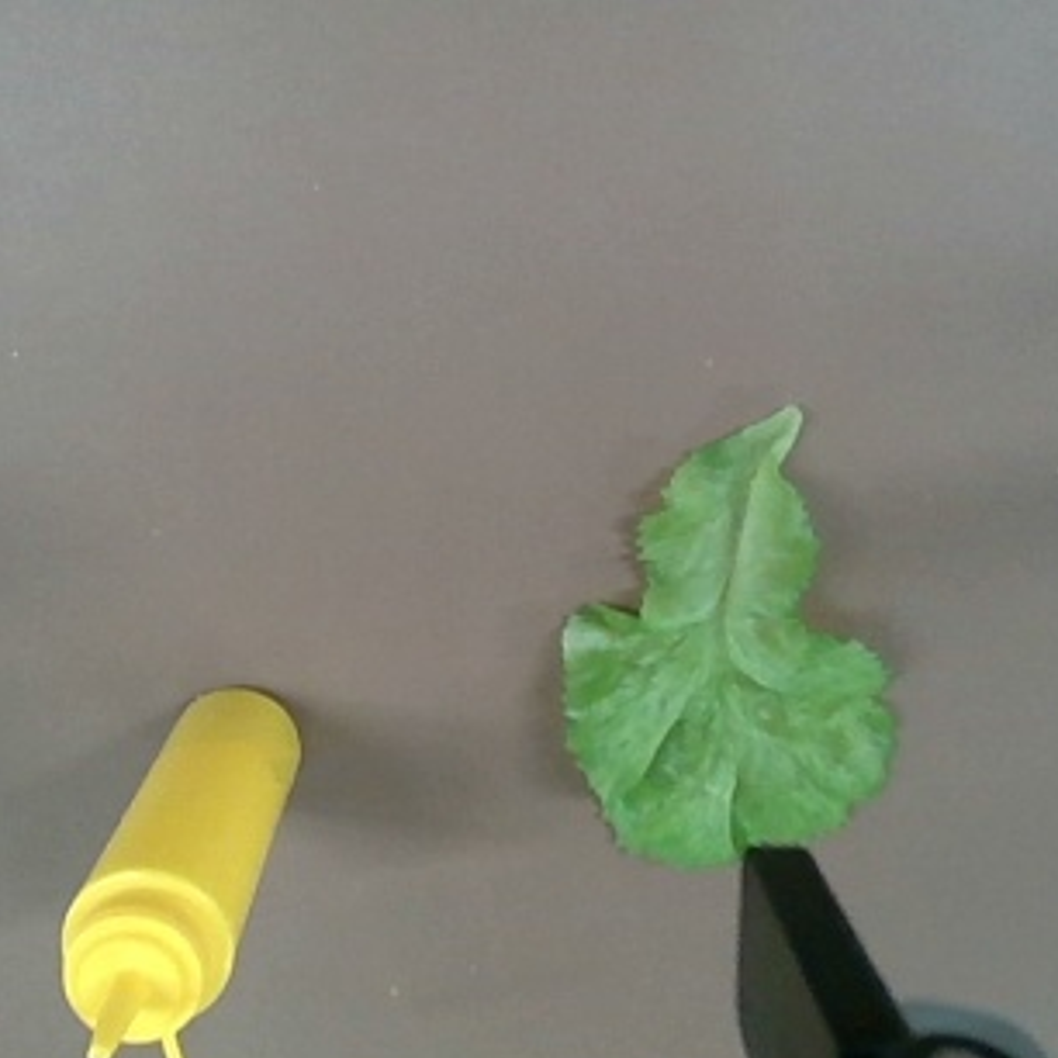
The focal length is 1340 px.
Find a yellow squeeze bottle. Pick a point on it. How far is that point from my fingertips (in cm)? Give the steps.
Where the fingertips would meet: pixel (359, 876), depth ≈ 16.4 cm
Yellow squeeze bottle: pixel (157, 917), depth ≈ 35.2 cm
Ahead = object depth - fingertip depth = 35.2 - 16.4 = 18.8 cm
Right of the fingertips ≈ -6.6 cm
Down from the fingertips ≈ 8.0 cm
Total distance = sqrt(ahead^2 + right^2 + down^2) = sqrt(18.8^2 + (-6.6)^2 + 8.0^2) = 21.5 cm
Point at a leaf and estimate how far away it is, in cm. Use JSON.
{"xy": [727, 727], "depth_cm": 47.7}
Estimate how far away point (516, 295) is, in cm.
46.2
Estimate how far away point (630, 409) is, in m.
0.468
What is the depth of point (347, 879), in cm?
50.6
